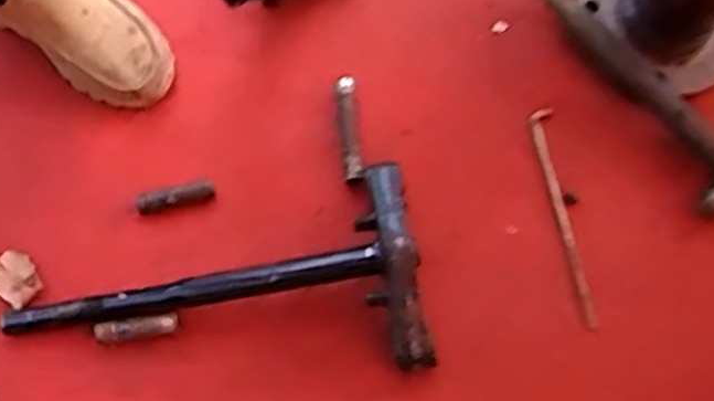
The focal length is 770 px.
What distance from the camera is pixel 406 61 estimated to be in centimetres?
85.8

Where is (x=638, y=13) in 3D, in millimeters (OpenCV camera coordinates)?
(307, -204, 838)

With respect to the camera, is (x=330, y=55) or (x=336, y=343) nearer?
(x=336, y=343)

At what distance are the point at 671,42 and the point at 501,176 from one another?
23.0cm

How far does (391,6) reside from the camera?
893 mm

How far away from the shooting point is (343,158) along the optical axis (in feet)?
2.643

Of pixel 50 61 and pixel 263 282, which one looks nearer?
pixel 263 282

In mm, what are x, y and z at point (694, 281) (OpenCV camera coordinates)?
(344, 82, 784)

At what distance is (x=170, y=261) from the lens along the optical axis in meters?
0.797

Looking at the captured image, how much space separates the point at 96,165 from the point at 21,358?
21.1 cm

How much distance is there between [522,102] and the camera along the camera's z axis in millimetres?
839

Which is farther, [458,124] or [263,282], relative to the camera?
[458,124]

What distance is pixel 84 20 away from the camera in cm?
81.3

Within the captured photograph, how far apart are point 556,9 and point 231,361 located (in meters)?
0.514

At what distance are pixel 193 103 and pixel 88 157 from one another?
12.6 centimetres

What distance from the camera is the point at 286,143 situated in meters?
0.828

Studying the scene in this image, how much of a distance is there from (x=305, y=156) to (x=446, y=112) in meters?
0.159

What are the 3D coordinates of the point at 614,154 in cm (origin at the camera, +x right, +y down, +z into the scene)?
(27.3, -4.9, 81.8)

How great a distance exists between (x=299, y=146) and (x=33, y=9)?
300mm

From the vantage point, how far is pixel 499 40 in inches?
34.20

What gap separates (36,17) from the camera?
30.86 inches
